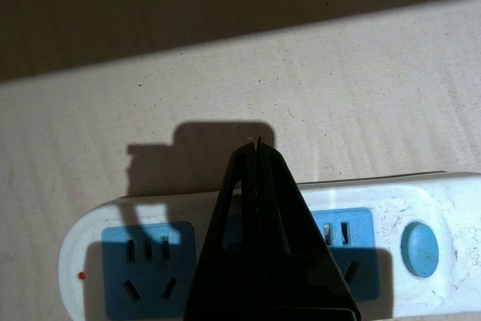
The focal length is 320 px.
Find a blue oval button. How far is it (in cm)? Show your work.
Location: (419, 249)
Endpoints: (419, 222), (419, 276)
Apparent size = 276 - 222 = 54 px
True size ≈ 2.0 cm
Depth = focal length × true size / apparent size = 320 × 2.0 / 54 = 11.9 cm
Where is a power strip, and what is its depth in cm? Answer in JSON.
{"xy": [451, 215], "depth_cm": 12.1}
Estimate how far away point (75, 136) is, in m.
0.148
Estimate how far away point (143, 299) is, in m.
0.128
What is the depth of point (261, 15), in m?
0.147
